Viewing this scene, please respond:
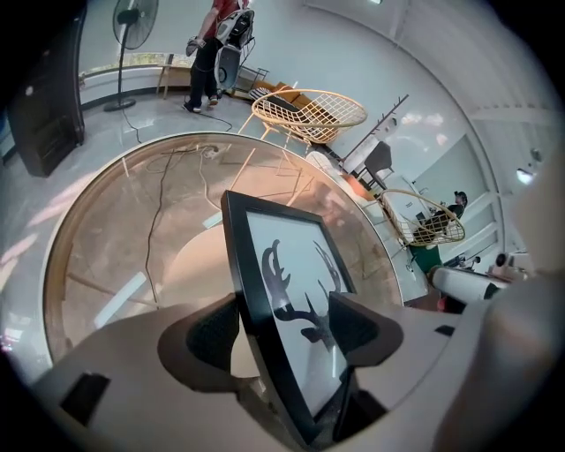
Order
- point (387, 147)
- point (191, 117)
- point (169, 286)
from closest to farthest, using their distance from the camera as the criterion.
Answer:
point (169, 286) < point (191, 117) < point (387, 147)

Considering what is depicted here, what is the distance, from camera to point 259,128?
153.1cm

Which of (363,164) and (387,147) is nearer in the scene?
(387,147)

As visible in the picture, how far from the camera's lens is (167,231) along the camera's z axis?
471mm

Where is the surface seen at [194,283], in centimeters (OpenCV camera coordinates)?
(-21.6, 13.4, 27.6)

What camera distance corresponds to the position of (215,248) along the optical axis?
335 mm

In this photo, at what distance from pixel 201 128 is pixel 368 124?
8.925ft

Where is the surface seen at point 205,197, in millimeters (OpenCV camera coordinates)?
(-411, -164, 633)

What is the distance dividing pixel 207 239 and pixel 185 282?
0.124m

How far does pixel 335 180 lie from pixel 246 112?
1.983 meters

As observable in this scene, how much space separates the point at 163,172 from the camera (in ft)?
1.809

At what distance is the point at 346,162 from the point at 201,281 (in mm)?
2829

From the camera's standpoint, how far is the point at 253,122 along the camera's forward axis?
61.45 inches

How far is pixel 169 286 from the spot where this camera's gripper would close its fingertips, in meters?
0.322

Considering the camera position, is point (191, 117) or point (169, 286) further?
point (191, 117)

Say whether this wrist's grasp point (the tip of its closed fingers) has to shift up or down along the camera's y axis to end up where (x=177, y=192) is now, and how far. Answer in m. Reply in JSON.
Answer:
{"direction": "up", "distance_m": 0.236}

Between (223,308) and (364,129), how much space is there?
3125mm

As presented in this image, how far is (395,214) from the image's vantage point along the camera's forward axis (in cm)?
56.3

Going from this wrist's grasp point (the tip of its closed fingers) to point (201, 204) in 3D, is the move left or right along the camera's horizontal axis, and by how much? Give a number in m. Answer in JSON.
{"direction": "left", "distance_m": 0.426}

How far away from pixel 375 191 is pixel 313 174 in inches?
112.89

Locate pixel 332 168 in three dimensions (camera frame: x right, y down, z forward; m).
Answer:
(0.370, -0.462, 0.939)

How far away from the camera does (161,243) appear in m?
0.440

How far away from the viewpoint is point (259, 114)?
433 millimetres

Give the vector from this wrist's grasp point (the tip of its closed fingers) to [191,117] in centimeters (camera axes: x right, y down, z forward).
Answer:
(-95.8, -119.0, 86.0)

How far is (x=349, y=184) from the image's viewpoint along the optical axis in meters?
0.910

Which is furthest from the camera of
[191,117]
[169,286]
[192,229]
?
[191,117]

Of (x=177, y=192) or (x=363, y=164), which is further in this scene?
(x=363, y=164)
